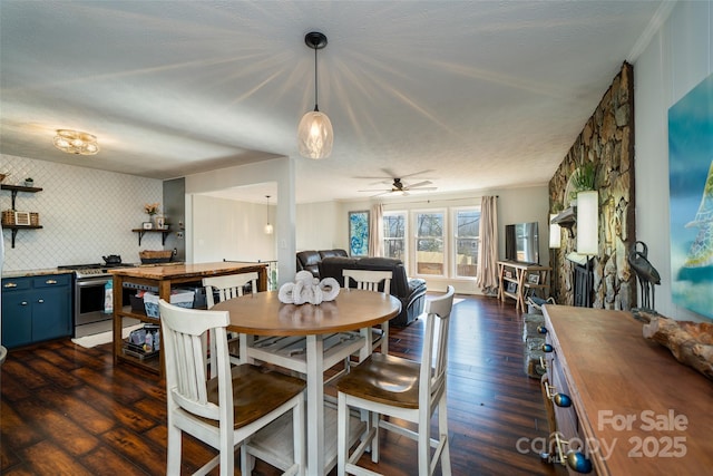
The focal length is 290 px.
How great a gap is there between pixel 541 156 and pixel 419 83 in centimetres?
284

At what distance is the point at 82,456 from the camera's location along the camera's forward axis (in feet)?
5.70

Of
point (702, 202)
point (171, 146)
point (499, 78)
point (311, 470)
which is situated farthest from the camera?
point (171, 146)

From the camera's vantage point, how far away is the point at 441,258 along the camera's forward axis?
7.29 metres

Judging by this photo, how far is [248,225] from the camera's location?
784cm

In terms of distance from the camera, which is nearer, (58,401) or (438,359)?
(438,359)

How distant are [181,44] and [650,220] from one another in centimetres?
294

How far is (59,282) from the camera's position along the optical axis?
376cm

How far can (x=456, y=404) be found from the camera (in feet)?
7.52

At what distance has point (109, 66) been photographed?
1943 mm

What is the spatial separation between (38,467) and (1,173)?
160 inches

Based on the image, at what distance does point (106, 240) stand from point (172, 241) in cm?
92

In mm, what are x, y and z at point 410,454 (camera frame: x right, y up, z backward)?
(326, -1302, -1771)

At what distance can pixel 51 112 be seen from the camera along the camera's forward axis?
2.62 m

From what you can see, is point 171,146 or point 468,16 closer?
point 468,16

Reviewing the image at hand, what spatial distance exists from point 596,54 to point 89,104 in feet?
12.5

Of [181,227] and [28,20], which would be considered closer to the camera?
[28,20]

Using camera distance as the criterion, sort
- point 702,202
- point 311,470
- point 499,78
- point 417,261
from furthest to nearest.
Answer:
point 417,261
point 499,78
point 311,470
point 702,202

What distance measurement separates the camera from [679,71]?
1.40m

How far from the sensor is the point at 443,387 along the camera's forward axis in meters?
1.59

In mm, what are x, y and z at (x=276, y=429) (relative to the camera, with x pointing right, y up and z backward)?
(-458, -1101, -1688)

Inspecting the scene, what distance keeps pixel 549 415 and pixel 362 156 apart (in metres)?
3.46

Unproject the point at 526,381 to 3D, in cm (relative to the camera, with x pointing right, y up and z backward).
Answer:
(150, -127, -260)
